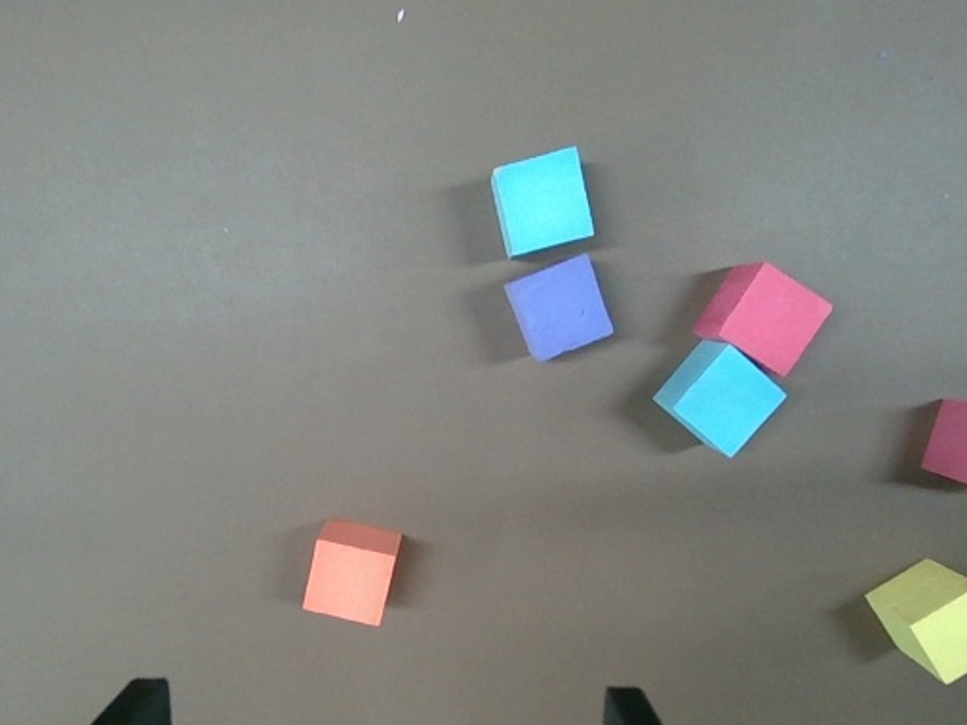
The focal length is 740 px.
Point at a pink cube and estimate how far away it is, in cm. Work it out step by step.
Pixel: (760, 313)
Opposite edges: (742, 350), (789, 276)
Span in pixels = √((789 − 742)² + (350 − 276)²) = 88 px
Actual span ≈ 6.0 cm
Depth = focal length × actual span / span in pixels = 740 × 6.0 / 88 = 50.5 cm
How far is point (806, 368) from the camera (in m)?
0.587
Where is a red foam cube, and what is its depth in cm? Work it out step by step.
Pixel: (355, 552)
Opposite edges: (340, 618), (362, 523)
Span in pixels = √((362 − 340)² + (618 − 523)²) = 98 px
Actual span ≈ 7.8 cm
Depth = focal length × actual span / span in pixels = 740 × 7.8 / 98 = 58.9 cm
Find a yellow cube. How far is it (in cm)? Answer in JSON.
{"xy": [943, 619], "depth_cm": 55.8}
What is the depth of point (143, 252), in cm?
58.3
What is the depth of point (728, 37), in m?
0.542
